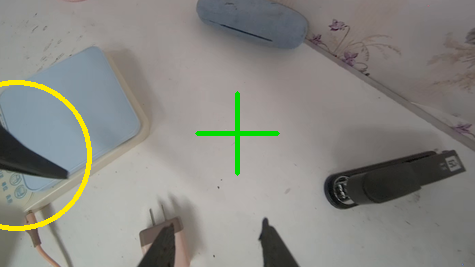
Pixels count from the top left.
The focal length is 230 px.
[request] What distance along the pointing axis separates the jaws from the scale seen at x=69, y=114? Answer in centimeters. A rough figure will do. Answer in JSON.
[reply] {"answer_cm": 16}
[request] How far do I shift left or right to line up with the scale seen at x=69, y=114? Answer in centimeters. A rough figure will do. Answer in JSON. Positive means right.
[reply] {"right_cm": -17}
